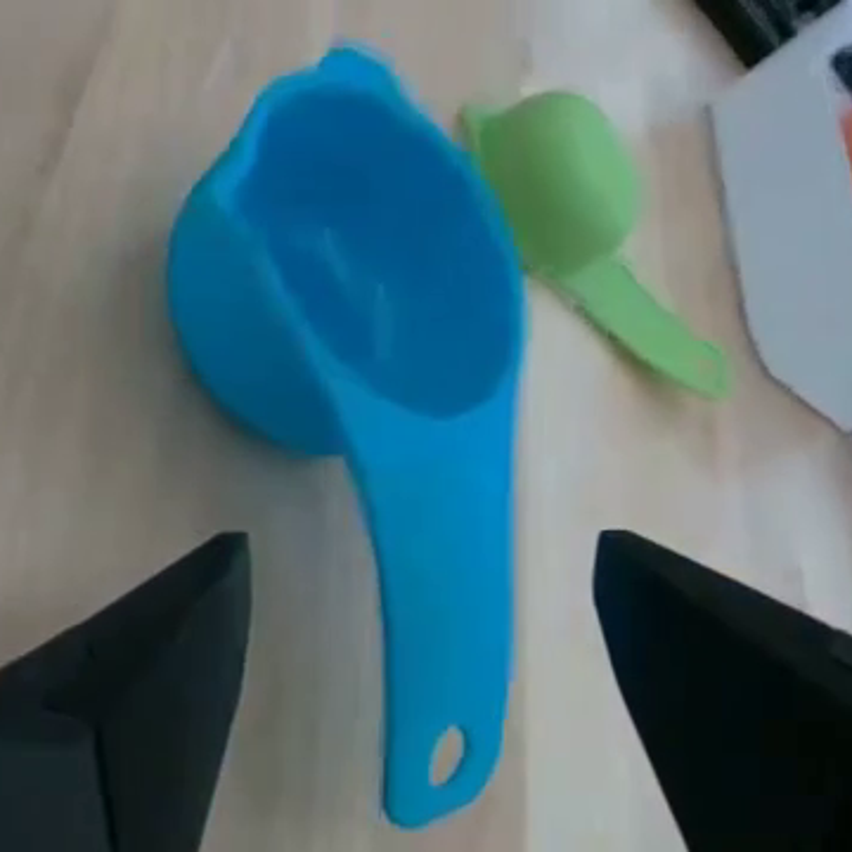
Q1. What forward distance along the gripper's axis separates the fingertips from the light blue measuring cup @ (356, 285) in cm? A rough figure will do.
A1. 8

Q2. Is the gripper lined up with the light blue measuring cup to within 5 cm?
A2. Yes

